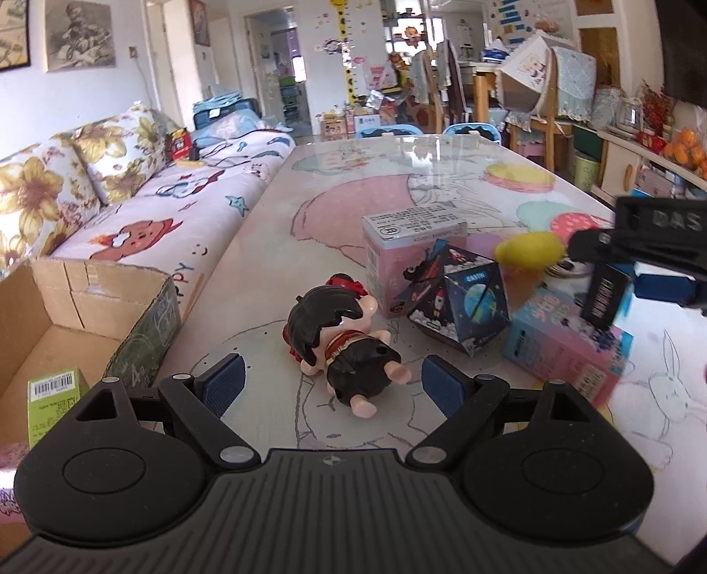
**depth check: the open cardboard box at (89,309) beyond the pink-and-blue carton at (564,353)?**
Yes.

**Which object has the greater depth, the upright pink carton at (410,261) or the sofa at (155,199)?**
The sofa.

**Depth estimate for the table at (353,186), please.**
Approximately 19.8 inches.

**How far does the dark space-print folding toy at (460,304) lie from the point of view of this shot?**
Approximately 6.9 inches.

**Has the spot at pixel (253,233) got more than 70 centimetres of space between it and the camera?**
No.

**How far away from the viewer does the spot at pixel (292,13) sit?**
Approximately 121.9 inches.

